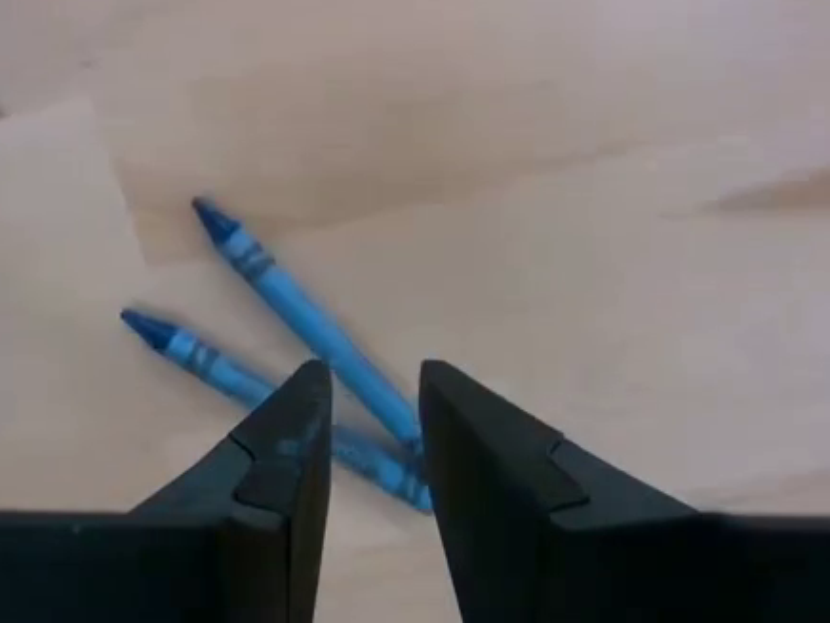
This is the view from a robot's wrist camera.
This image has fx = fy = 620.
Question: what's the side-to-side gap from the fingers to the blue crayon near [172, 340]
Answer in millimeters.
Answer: left by 51 millimeters

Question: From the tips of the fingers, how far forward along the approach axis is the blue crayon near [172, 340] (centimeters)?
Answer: 5.2 centimeters

